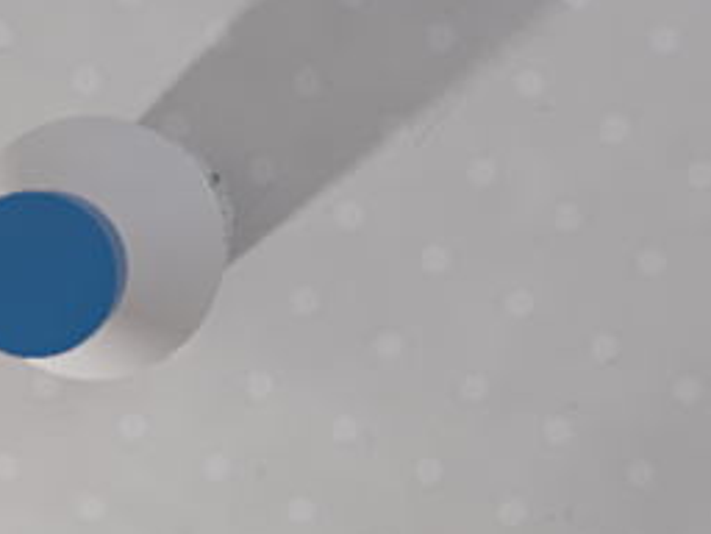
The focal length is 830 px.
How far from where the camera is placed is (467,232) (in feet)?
1.121

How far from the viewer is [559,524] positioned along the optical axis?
359mm

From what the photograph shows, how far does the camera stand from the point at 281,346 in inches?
13.25

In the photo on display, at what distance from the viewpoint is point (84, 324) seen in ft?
0.465

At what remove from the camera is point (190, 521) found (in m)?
0.339

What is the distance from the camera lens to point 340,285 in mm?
337

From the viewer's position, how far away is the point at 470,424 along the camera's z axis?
0.350m

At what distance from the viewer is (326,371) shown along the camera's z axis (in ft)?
1.115
